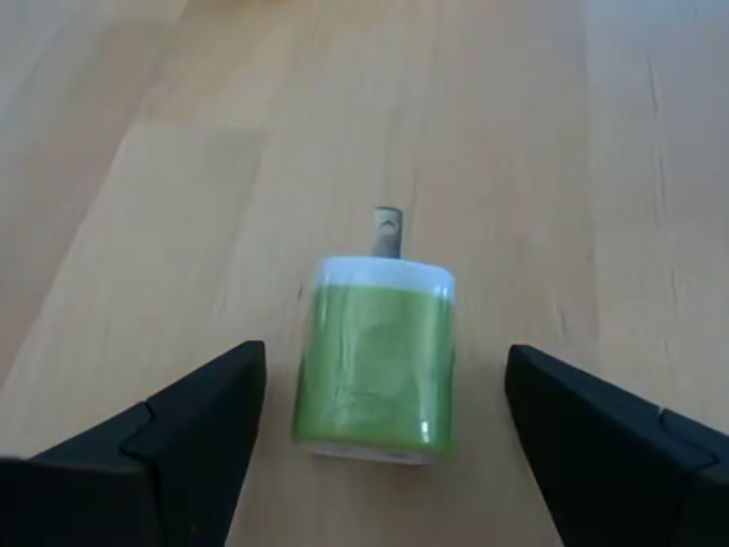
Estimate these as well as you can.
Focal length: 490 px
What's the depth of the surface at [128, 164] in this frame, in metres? About 0.148 metres.
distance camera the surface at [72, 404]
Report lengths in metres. About 0.114 metres.
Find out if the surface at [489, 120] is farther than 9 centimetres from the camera Yep.
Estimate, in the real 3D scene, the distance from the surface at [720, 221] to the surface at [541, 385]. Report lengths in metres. About 0.077 metres.
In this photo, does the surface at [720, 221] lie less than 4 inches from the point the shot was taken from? Nope.
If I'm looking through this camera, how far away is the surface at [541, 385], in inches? About 3.6 inches.
